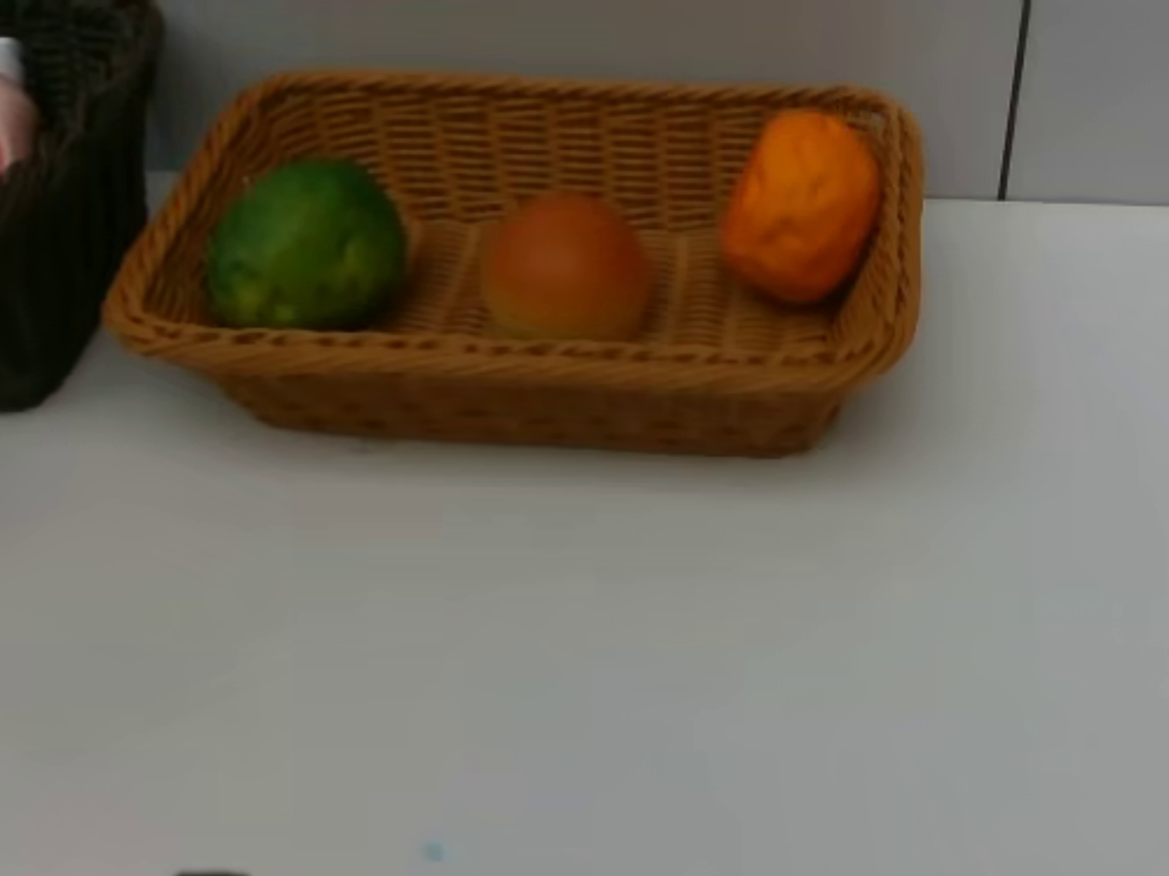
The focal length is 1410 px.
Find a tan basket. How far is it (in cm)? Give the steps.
Location: (734, 373)
Opposite edges: (134, 250), (918, 275)
Apparent span = √((918 - 134)² + (275 - 250)²) = 784 px
Physical span ≈ 30.0 cm
Depth = focal length × physical span / apparent span = 1410 × 30.0 / 784 = 54.0 cm
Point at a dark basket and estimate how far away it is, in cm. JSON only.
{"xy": [69, 204], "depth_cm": 56.2}
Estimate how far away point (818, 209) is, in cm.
56.0
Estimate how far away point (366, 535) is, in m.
0.535
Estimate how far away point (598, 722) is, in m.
0.469
